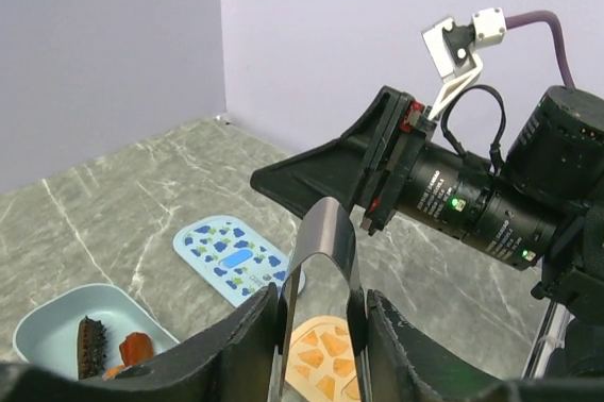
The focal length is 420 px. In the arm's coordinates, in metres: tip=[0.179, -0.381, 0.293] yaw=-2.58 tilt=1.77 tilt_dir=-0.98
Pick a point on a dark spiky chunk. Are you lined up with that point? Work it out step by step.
Dark spiky chunk: pixel (90, 330)
Going straight down, the gripper lands at: (322, 297)
Offset right in the picture ~ -0.208 m
Offset up in the picture ~ 0.158 m, after correcting for the viewing angle (in raw pixels, the point is below the landing spot)
Picture right, in the arm's axes = (cos(yaw), sin(yaw)) = (cos(-2.58), sin(-2.58)) = (-0.846, -0.533)
Picture up, in the arm's axes = (-sin(yaw), cos(yaw)) = (0.533, -0.846)
Move = offset right * picture right + offset up * picture up = -0.208 * (-0.846, -0.533) + 0.158 * (0.533, -0.846) = (0.260, -0.023) m
Goal = tip + move = (0.179, -0.381) + (0.260, -0.023) = (0.439, -0.404) m
Distance to move = sqrt(0.260**2 + (-0.023)**2) = 0.261 m
Lined up (within 0.02 m)? 0.261 >= 0.02, so no
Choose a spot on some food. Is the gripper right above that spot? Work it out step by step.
Food: pixel (135, 349)
Going straight down, the gripper lands at: (322, 297)
Offset right in the picture ~ -0.156 m
Offset up in the picture ~ 0.137 m, after correcting for the viewing angle (in raw pixels, the point is below the landing spot)
Picture right, in the arm's axes = (cos(yaw), sin(yaw)) = (cos(-2.58), sin(-2.58)) = (-0.846, -0.533)
Picture up, in the arm's axes = (-sin(yaw), cos(yaw)) = (0.533, -0.846)
Move = offset right * picture right + offset up * picture up = -0.156 * (-0.846, -0.533) + 0.137 * (0.533, -0.846) = (0.205, -0.033) m
Goal = tip + move = (0.179, -0.381) + (0.205, -0.033) = (0.384, -0.414) m
Distance to move = sqrt(0.205**2 + (-0.033)**2) = 0.208 m
Lined up (within 0.02 m)? 0.208 >= 0.02, so no
